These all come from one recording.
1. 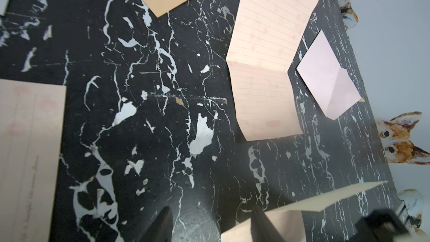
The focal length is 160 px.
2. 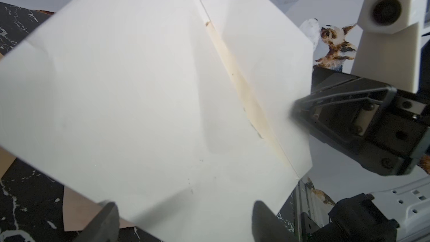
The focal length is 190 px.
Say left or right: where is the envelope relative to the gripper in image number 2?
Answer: left
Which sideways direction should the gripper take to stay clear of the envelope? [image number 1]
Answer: left
